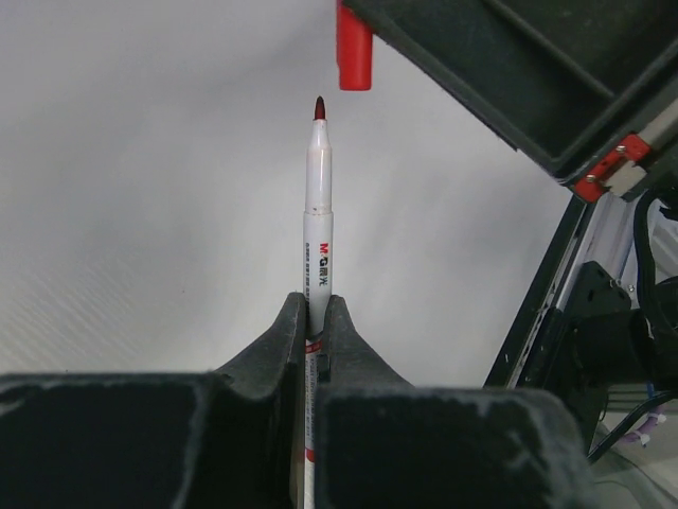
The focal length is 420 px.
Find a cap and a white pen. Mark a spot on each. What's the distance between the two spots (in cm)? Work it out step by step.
Cap: pixel (354, 49), depth ≈ 12.7 cm
White pen: pixel (319, 212), depth ≈ 13.1 cm
Offset in the image plane ≈ 5.1 cm
Depth offset = 13.1 − 12.7 = 0.4 cm
Distance = √(offset in the image plane² + depth offset²) = √(5.1² + 0.4²) = 5.1 cm
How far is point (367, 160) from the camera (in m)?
0.371
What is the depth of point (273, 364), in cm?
8.6
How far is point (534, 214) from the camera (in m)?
0.443
